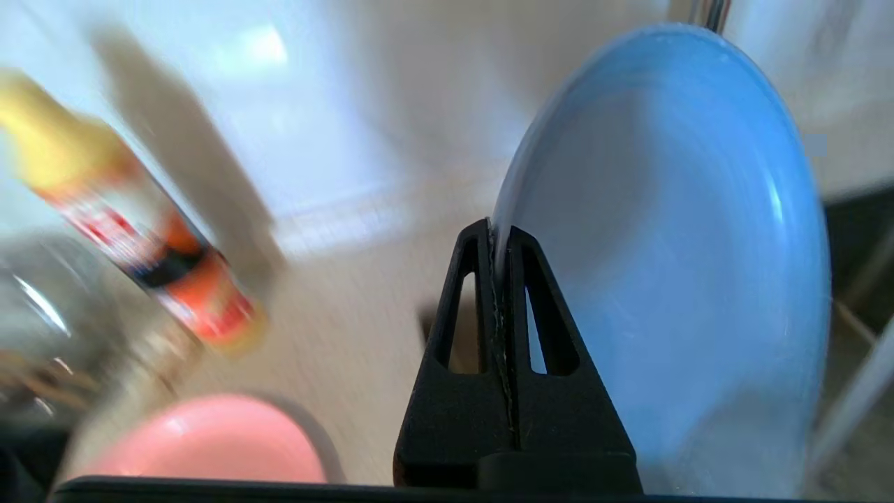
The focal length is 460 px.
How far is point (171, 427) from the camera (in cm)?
33.9
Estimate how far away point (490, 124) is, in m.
0.409
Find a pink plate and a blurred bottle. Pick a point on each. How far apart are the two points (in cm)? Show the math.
Pink plate: at (209, 441), depth ≈ 33.3 cm
Blurred bottle: at (140, 216), depth ≈ 29.0 cm
Gap in the image plane ≈ 16.3 cm
Depth gap = 33.3 - 29.0 = 4.3 cm
Distance = √(gap in the image plane² + depth gap²) = √(16.3² + 4.3²) = 16.9 cm
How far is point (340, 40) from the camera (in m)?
0.338
